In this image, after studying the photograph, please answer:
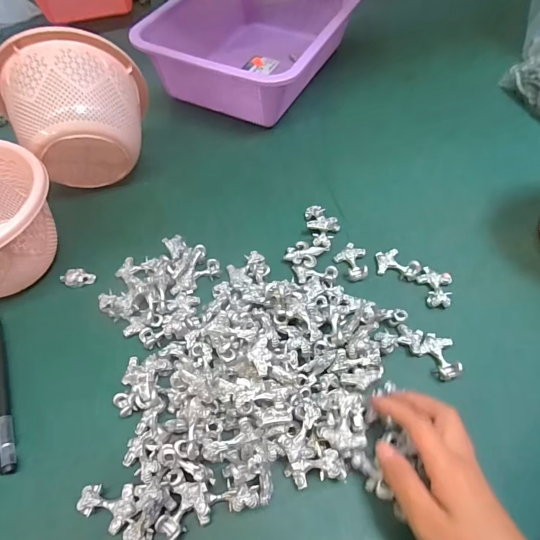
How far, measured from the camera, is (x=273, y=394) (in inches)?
10.46

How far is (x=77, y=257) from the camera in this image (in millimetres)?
386

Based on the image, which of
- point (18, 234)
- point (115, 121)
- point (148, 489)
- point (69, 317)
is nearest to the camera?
point (148, 489)

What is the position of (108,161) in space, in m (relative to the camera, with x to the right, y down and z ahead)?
(-0.168, -0.110, 0.405)

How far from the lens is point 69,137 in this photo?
1.215ft

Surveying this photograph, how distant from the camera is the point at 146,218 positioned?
42.4 cm

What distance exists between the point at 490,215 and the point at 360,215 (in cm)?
13.1

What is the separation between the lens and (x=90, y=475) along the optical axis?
0.258 m

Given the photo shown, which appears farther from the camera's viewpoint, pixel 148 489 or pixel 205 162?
pixel 205 162

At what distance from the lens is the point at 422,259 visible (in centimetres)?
38.7

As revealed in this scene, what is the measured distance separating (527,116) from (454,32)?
0.208 metres

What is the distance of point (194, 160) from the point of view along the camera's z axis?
47.8 centimetres

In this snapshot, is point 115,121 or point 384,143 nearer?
point 115,121

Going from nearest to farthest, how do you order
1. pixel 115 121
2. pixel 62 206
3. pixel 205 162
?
1. pixel 115 121
2. pixel 62 206
3. pixel 205 162

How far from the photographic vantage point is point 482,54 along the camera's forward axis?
1.977 feet

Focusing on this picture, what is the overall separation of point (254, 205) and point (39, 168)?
20.8 centimetres

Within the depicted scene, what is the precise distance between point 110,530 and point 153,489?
1.63 inches

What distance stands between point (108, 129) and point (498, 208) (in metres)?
0.402

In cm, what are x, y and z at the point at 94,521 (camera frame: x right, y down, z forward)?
(-12.1, 17.3, 23.7)

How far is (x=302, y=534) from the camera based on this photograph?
24.0 centimetres

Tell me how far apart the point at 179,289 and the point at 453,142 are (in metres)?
0.386

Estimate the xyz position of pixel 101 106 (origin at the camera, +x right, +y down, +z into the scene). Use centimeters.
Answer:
(-16.0, -15.1, 37.5)

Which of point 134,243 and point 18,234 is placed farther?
point 134,243
